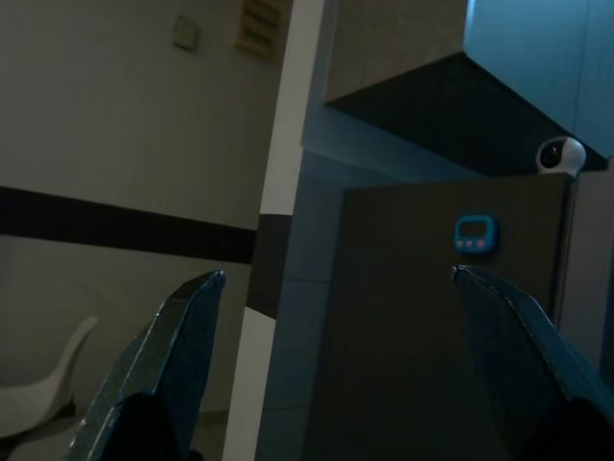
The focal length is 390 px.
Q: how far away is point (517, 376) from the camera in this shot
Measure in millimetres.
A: Approximately 78 mm
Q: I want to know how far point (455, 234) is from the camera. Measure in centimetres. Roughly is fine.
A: Approximately 63 cm
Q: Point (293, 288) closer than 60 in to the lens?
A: Yep
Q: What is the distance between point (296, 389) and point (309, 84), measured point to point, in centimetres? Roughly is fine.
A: Approximately 69 cm
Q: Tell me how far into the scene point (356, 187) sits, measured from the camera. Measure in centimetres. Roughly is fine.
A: Approximately 96 cm
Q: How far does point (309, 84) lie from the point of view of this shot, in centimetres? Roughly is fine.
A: Approximately 90 cm
